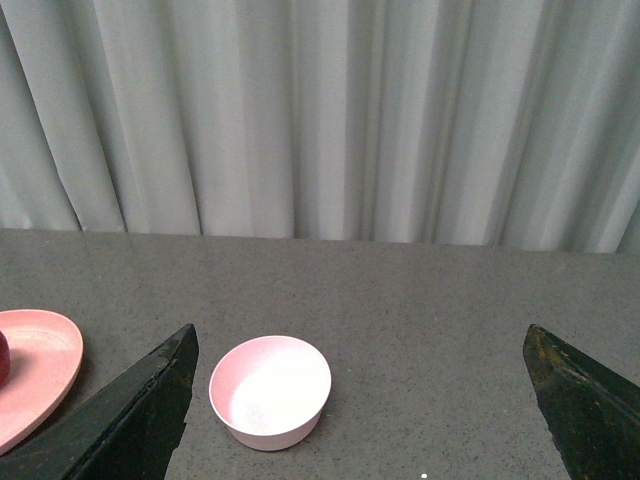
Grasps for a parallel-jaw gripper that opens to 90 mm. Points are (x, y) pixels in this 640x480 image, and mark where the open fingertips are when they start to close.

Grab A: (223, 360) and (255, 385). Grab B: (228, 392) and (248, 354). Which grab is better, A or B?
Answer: A

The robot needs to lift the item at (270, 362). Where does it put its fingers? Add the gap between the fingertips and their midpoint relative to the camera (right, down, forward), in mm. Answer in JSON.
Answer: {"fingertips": [[302, 390], [339, 391]], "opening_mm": 39, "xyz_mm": [1, 154, 418]}

